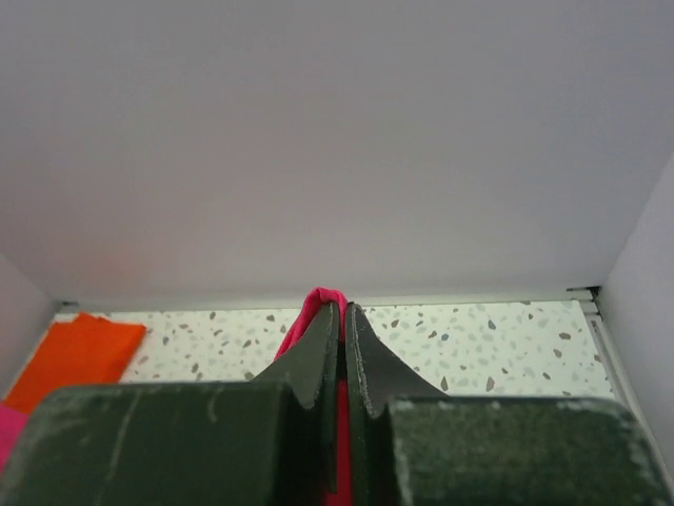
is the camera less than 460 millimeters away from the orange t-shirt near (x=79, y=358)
no
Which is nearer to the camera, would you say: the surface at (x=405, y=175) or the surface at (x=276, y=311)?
the surface at (x=405, y=175)
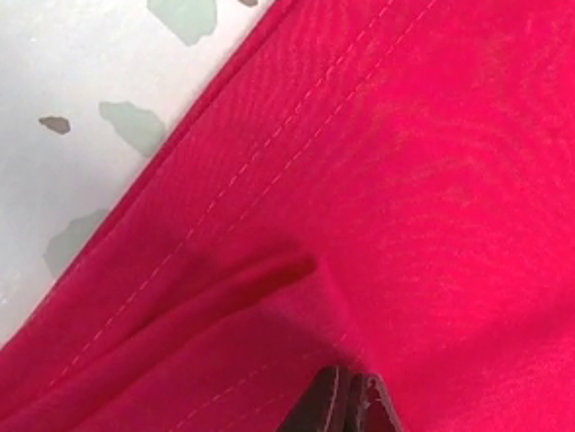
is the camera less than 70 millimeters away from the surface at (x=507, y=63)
no
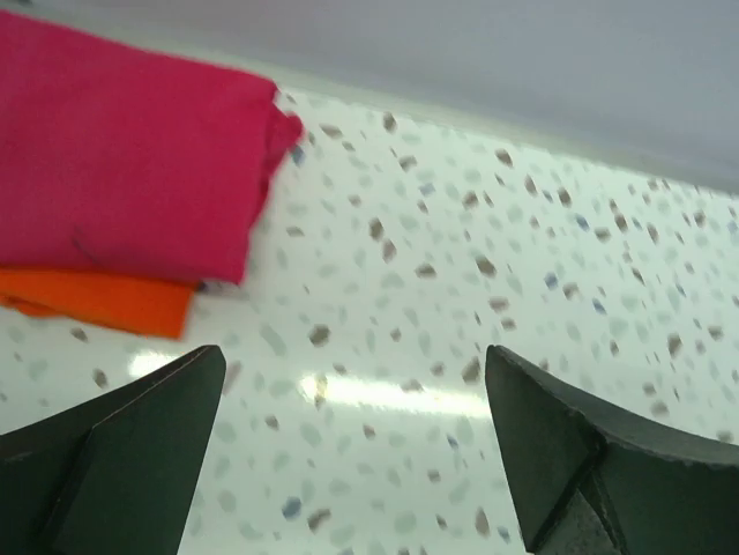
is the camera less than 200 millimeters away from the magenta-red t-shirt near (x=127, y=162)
no
